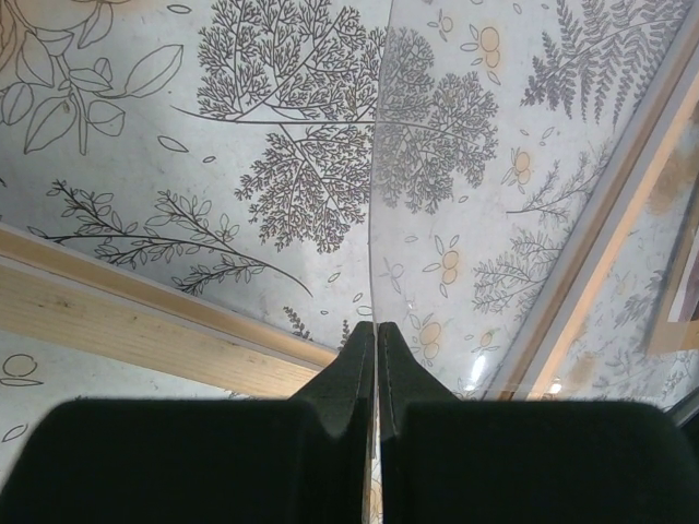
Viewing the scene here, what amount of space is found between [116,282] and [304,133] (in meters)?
0.07

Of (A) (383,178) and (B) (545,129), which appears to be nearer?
(A) (383,178)

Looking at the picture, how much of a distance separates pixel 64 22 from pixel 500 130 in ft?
0.54

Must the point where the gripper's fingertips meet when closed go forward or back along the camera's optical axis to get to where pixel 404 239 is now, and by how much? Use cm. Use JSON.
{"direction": "forward", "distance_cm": 5.0}

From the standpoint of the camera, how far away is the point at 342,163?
17.4 cm

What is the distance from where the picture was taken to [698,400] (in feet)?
1.52

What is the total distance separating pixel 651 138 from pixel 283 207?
0.22 m

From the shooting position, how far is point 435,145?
0.634ft

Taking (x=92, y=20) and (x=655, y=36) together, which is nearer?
(x=92, y=20)

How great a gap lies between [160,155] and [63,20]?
0.04 metres

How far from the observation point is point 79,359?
14.7cm

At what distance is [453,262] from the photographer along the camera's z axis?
21.8 cm

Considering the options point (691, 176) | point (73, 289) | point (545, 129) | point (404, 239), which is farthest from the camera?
point (691, 176)

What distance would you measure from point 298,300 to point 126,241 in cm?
6.3

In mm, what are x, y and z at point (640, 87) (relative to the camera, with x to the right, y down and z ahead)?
(168, -101, 258)

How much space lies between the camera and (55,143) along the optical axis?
0.423 feet

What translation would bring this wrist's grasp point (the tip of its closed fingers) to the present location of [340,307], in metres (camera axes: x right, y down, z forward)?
(-0.013, -0.002, 0.042)

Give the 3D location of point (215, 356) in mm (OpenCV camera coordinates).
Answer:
(-41, 29, 149)

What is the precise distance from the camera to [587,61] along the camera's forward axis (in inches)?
8.97

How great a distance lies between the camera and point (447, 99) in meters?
0.19

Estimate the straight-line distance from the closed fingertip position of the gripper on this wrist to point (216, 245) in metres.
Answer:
0.06

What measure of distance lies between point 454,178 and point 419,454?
0.600ft

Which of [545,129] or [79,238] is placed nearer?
[79,238]

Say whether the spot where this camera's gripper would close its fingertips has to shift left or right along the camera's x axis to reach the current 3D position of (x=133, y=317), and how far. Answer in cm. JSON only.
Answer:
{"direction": "left", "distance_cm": 6.8}

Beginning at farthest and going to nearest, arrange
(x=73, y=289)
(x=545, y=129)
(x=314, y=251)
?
(x=545, y=129) → (x=314, y=251) → (x=73, y=289)

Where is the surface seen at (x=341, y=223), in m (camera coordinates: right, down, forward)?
(-0.003, -0.015, 0.181)

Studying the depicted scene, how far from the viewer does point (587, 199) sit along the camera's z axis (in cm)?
26.0
